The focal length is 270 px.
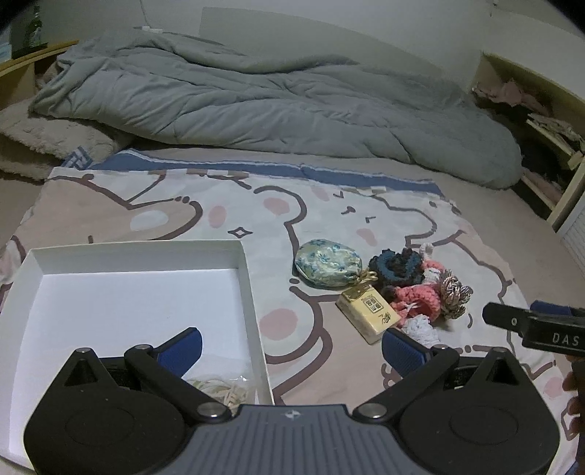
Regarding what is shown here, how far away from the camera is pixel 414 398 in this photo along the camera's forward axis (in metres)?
0.064

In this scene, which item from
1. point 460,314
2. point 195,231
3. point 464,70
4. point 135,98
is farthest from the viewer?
point 464,70

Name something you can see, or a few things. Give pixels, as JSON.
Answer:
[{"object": "white tray", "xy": [252, 292]}]

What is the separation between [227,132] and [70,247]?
45.9cm

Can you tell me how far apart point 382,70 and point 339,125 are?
1.574ft

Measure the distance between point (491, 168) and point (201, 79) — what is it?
1.072 meters

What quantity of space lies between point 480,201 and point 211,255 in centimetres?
84.9

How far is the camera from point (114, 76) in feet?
1.381

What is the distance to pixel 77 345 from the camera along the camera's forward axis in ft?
0.761

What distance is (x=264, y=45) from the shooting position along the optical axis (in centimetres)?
80.6

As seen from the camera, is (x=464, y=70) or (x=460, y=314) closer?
(x=460, y=314)

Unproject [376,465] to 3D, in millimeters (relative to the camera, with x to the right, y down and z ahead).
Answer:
(17, 39, 42)

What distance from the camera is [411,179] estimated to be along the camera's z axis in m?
0.690

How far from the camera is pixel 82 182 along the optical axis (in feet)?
1.234

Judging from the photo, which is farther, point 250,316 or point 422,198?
point 422,198

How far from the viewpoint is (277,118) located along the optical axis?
61.8 centimetres

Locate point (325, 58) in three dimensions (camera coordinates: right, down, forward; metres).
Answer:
(0.124, -0.793, 0.808)

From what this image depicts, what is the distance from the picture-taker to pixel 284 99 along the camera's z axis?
667 millimetres
